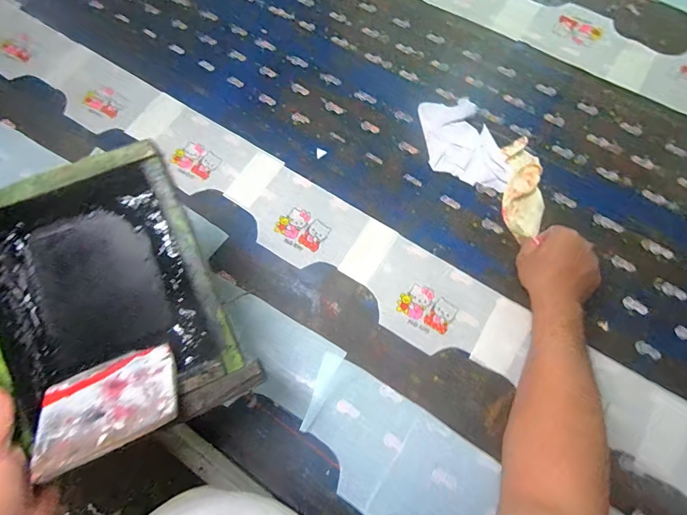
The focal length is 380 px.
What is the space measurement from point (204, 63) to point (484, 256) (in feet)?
2.07

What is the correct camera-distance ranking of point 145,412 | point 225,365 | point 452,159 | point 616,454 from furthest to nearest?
point 452,159 → point 616,454 → point 225,365 → point 145,412

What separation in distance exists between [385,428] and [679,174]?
617 millimetres

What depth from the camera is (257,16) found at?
0.77m

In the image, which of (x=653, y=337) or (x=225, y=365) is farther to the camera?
(x=653, y=337)

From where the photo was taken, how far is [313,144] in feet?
2.17

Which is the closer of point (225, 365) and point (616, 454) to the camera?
point (225, 365)

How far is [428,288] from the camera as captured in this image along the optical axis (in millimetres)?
574

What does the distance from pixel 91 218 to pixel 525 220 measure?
23.34 inches

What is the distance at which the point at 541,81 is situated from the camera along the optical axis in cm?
67.9

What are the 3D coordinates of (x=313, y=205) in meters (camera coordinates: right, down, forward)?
(-0.050, -0.086, 0.626)

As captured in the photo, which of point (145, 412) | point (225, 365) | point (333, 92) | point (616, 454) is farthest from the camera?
point (333, 92)

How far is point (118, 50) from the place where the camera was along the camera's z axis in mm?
748

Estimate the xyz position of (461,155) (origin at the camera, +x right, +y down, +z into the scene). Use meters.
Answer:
(0.196, -0.170, 0.629)

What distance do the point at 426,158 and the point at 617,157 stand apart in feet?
1.04

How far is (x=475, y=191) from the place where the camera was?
0.62 meters

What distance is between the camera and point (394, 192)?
2.060 ft

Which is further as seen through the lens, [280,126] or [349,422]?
[280,126]

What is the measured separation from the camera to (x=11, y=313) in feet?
1.33

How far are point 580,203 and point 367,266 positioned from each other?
357 mm

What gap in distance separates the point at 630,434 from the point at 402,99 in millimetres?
620

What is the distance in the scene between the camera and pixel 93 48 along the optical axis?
76.3 cm

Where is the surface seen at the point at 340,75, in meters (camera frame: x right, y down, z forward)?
(-0.006, -0.342, 0.708)
